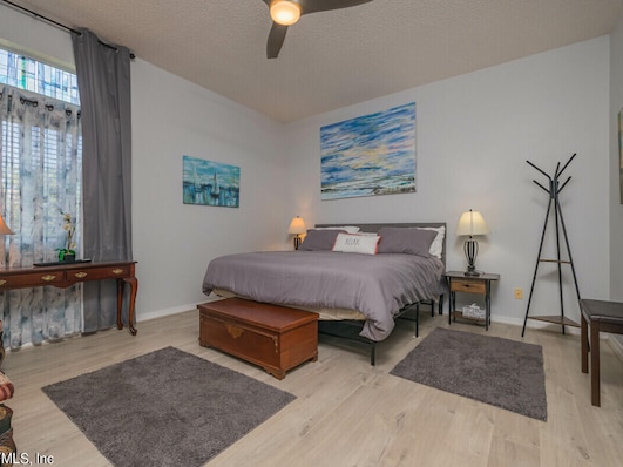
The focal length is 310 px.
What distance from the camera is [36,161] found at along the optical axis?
106 inches

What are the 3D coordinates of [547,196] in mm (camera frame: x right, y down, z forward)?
(2447, -386, 3326)

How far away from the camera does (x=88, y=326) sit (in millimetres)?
2963

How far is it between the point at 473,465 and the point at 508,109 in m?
3.52

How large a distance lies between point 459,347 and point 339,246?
1.73 meters

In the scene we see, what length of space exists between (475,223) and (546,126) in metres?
1.23

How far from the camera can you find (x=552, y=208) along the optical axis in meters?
3.29

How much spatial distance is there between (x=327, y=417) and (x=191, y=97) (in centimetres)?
389

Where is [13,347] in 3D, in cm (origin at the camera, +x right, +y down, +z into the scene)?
(-251, 96, 256)

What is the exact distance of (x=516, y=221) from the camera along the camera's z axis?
3470mm

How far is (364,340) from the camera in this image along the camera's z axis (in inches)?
104

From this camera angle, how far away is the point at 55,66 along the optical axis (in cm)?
284

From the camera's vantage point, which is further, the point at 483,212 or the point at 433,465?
the point at 483,212

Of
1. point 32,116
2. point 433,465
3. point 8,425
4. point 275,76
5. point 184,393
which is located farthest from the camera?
point 275,76

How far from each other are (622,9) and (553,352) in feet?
9.46

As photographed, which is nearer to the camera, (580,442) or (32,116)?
(580,442)

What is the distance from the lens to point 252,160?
4838 millimetres

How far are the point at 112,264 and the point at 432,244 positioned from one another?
11.1 feet

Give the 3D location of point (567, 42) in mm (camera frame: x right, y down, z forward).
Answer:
(2531, -1893, 3161)

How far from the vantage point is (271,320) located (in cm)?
226

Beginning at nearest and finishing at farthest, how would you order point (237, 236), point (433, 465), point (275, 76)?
point (433, 465) → point (275, 76) → point (237, 236)

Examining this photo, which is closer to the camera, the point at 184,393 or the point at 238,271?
the point at 184,393

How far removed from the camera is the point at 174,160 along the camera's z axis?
378 cm
